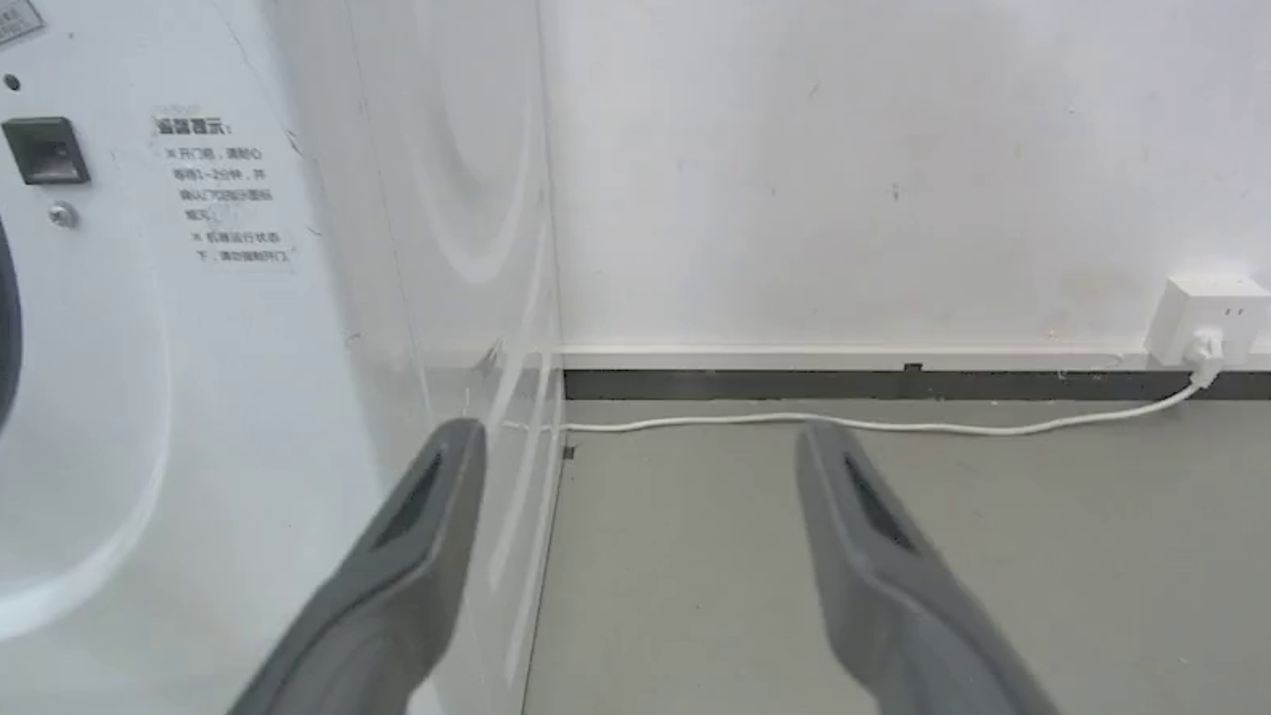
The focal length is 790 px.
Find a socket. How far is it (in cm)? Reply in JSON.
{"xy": [1207, 302], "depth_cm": 80.0}
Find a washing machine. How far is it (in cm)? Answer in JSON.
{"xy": [79, 222], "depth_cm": 27.0}
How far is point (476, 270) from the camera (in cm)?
44.4
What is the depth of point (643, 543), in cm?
76.8
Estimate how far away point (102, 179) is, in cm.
25.9
